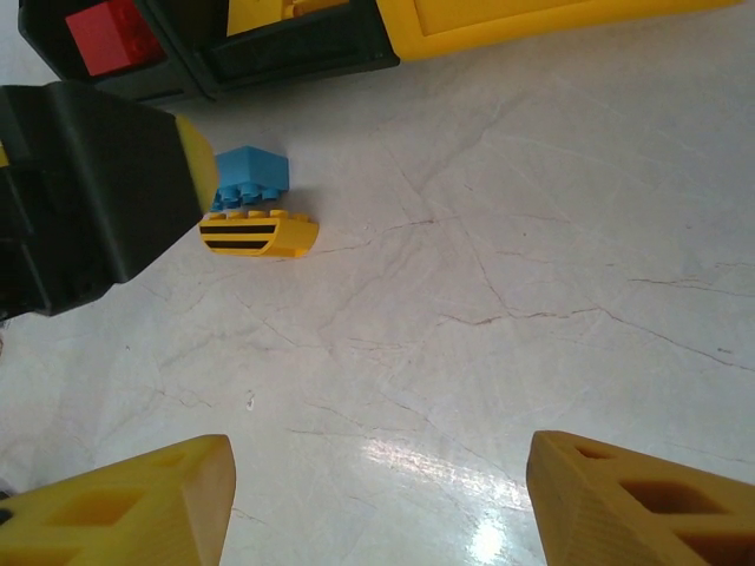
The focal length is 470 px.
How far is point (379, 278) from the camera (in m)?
0.237
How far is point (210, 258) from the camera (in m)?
0.306
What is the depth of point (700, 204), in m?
0.165
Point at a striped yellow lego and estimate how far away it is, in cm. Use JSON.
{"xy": [276, 235], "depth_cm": 23.2}
